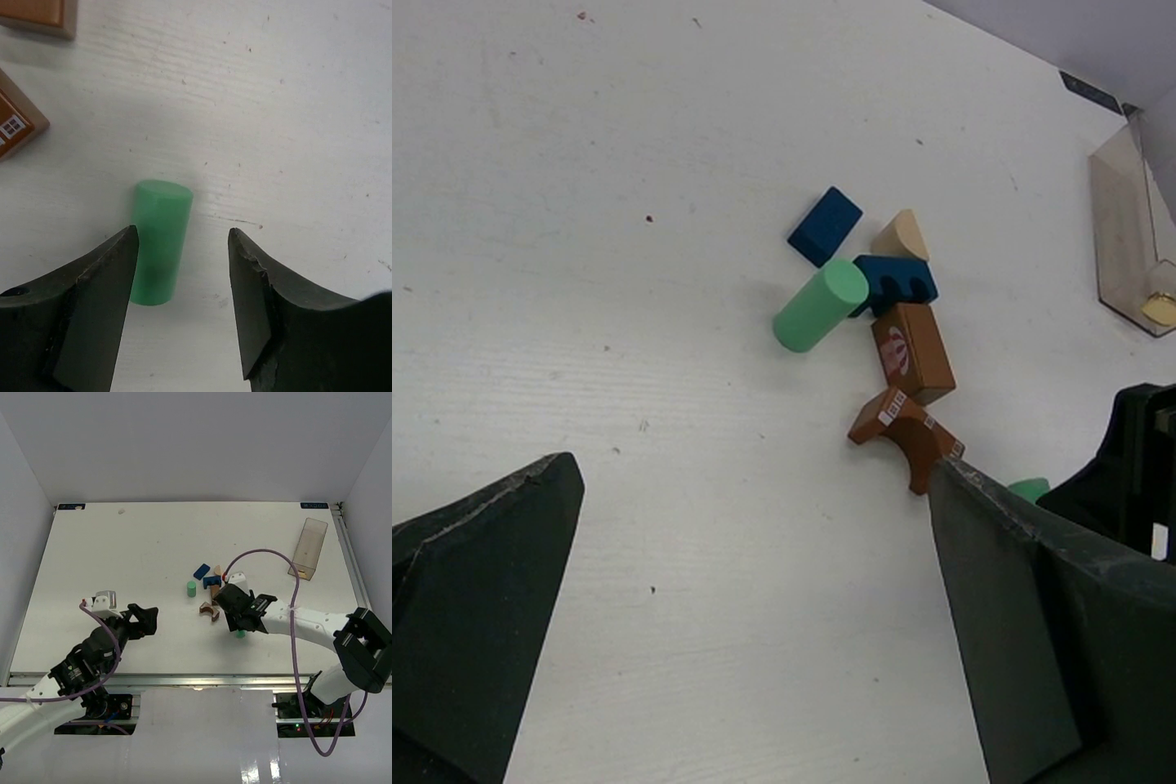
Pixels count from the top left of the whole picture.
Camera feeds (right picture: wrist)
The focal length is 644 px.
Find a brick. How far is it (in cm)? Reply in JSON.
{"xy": [914, 348], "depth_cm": 39.6}
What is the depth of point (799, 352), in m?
0.390
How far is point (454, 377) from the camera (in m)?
0.291
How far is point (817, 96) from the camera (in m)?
0.507
